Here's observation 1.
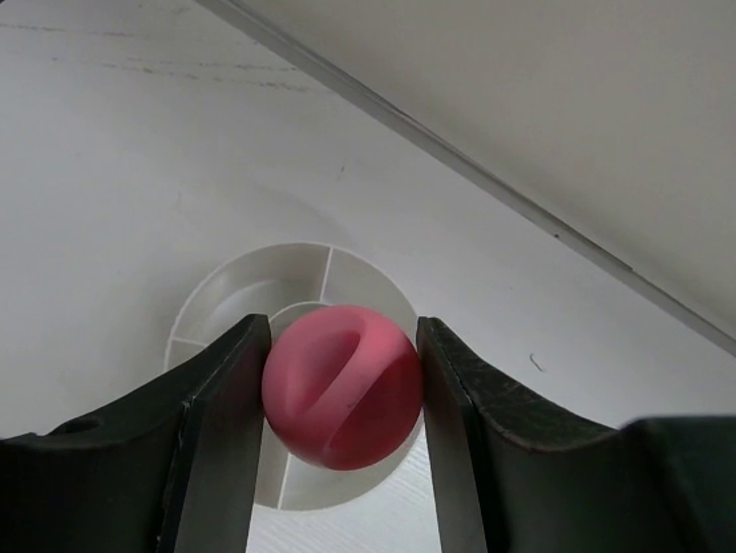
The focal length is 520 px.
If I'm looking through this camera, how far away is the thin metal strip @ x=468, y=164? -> Judging by eye, the thin metal strip @ x=468, y=164 is 482 mm from the camera.
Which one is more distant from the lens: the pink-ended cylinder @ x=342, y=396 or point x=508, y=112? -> Between the pink-ended cylinder @ x=342, y=396 and point x=508, y=112, the greater distance from the camera belongs to point x=508, y=112.
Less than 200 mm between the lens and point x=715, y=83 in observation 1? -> no
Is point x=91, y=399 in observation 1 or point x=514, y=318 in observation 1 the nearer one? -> Of point x=91, y=399 in observation 1 and point x=514, y=318 in observation 1, the one in front from the camera's view is point x=91, y=399 in observation 1.
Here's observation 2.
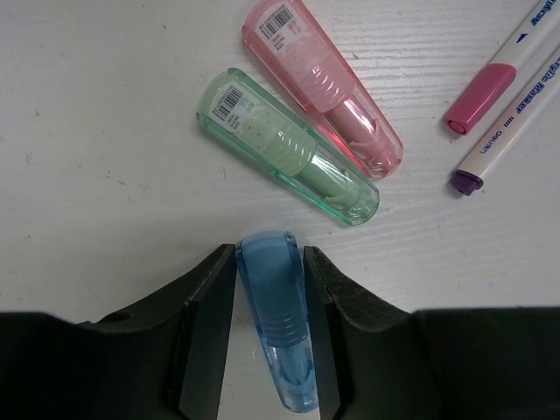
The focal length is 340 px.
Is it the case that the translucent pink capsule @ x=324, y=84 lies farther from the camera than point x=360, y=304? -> yes
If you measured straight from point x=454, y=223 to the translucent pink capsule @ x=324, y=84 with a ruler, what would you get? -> As the crow flies, point x=454, y=223 to the translucent pink capsule @ x=324, y=84 is 87 mm.
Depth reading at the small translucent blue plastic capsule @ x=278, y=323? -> Along the camera's viewing axis, the small translucent blue plastic capsule @ x=278, y=323 is 145 mm out.
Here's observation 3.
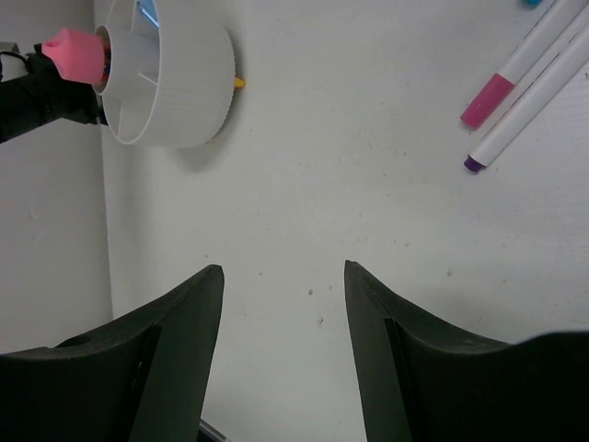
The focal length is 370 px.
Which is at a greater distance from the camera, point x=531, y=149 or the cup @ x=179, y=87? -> In this photo, of point x=531, y=149 and the cup @ x=179, y=87, the more distant one is the cup @ x=179, y=87.
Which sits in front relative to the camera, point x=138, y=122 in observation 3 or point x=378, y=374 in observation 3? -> Measured from the camera, the closer of point x=138, y=122 in observation 3 and point x=378, y=374 in observation 3 is point x=378, y=374 in observation 3.
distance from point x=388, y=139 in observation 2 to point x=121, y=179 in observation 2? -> Taking depth into account, point x=388, y=139 in observation 2 and point x=121, y=179 in observation 2 are 114 mm apart.
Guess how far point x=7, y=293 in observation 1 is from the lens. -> In camera coordinates, point x=7, y=293 in observation 1 has a depth of 339 mm.
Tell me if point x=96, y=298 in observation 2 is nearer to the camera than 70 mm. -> no
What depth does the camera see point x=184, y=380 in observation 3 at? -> In camera coordinates, point x=184, y=380 in observation 3 has a depth of 97 mm.
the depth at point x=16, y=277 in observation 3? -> Point x=16, y=277 in observation 3 lies at roughly 632 mm from the camera.
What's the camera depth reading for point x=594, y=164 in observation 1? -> Judging by eye, point x=594, y=164 in observation 1 is 426 mm from the camera.
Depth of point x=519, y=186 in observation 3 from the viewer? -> The camera is separated from point x=519, y=186 in observation 3 by 208 mm.
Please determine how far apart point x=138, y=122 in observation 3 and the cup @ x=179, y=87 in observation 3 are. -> The real-world distance between point x=138, y=122 in observation 3 and the cup @ x=179, y=87 in observation 3 is approximately 84 mm.
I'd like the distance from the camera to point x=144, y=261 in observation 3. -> Seen from the camera, point x=144, y=261 in observation 3 lies at a depth of 583 mm.
